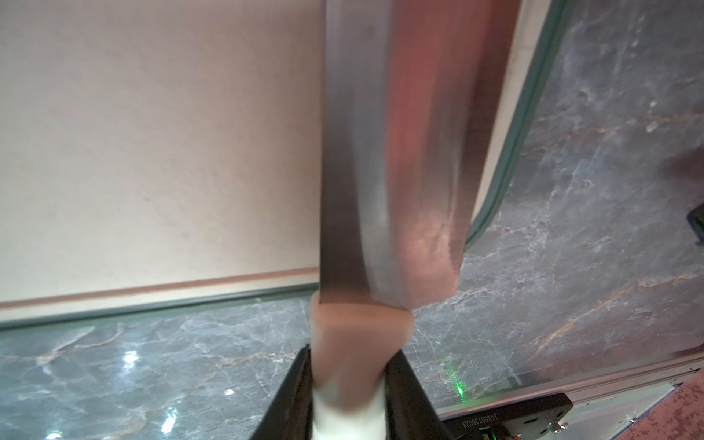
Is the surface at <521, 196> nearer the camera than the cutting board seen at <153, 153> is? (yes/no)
no
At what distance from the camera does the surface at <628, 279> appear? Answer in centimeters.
16.3 cm
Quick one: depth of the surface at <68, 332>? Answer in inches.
3.7 in
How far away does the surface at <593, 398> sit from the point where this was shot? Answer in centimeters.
26.5 cm
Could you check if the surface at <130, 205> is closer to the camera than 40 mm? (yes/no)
no
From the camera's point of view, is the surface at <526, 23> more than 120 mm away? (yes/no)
no
